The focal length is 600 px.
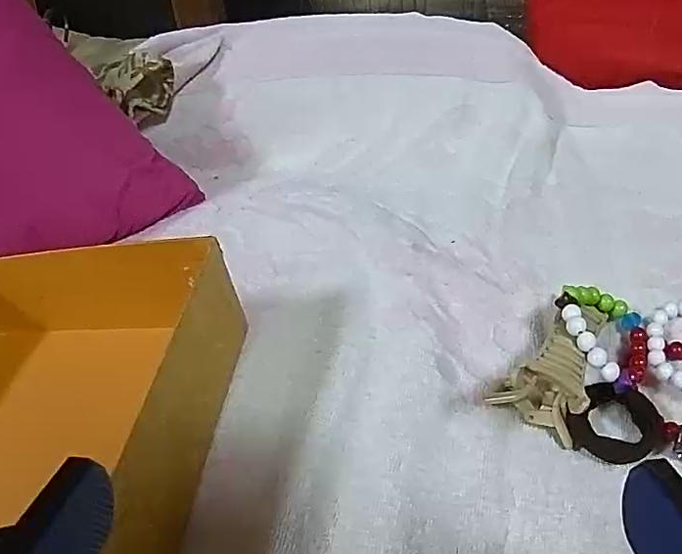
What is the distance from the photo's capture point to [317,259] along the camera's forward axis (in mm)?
388

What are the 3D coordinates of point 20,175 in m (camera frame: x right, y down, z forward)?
(-0.244, -0.078, 0.406)

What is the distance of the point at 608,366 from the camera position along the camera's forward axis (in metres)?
0.25

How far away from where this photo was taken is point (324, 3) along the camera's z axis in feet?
3.30

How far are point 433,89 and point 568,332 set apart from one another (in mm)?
346

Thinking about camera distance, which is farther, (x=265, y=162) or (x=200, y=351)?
(x=265, y=162)

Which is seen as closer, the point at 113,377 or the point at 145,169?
the point at 113,377

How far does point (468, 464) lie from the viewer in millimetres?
248

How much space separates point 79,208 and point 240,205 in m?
0.13

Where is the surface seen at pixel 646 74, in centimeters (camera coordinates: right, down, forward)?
(39.6, -26.7, 68.0)

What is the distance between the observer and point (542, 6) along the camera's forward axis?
0.74m

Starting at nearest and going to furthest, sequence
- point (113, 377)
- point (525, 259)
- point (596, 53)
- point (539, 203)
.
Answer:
point (113, 377)
point (525, 259)
point (539, 203)
point (596, 53)

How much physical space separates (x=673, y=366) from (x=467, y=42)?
444mm

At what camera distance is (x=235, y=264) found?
0.40 meters

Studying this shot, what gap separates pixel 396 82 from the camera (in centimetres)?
55.9

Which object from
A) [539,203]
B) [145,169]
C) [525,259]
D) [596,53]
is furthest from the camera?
[596,53]

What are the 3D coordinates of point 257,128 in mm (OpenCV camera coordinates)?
(-84, -148, 585)

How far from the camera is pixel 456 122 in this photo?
1.719 feet

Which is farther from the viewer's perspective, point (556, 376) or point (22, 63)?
point (22, 63)

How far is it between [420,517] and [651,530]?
0.492ft

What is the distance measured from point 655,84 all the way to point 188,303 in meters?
0.62

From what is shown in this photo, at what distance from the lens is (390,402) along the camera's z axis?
0.28 meters

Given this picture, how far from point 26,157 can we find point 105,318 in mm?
168
